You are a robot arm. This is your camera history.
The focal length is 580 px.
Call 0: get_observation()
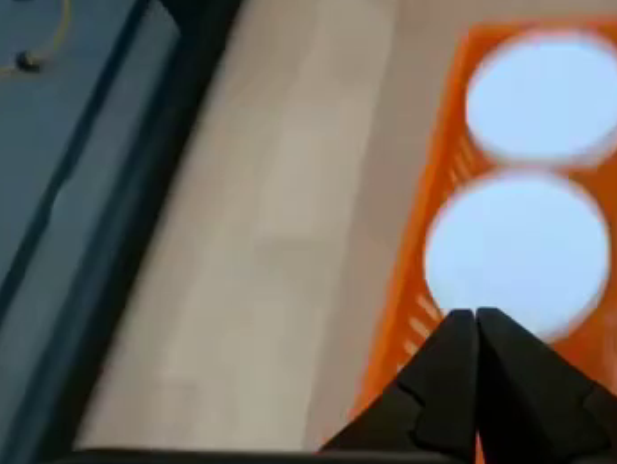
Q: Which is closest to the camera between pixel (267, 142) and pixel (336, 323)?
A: pixel (336, 323)
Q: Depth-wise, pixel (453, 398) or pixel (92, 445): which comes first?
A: pixel (453, 398)
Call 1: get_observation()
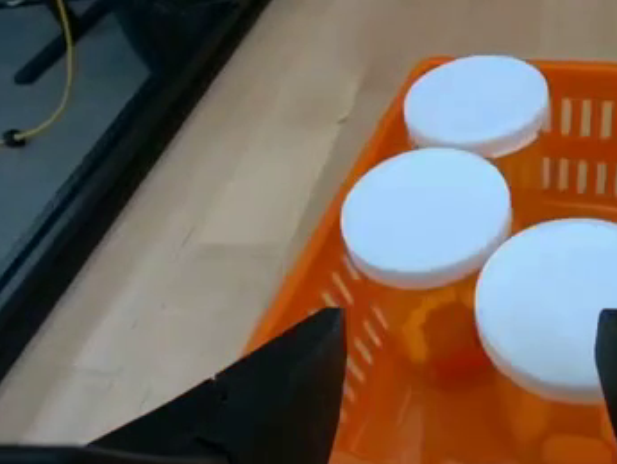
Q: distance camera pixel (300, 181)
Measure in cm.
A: 27.8 centimetres
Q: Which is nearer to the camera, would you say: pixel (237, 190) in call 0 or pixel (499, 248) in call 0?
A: pixel (499, 248) in call 0
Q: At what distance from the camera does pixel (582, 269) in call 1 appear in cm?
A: 12.8 centimetres
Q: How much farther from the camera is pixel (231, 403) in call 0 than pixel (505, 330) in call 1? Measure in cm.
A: 9.9 centimetres
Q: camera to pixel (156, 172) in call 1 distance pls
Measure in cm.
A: 31.7 centimetres
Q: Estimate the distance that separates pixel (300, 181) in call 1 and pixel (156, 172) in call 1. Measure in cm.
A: 8.4 centimetres
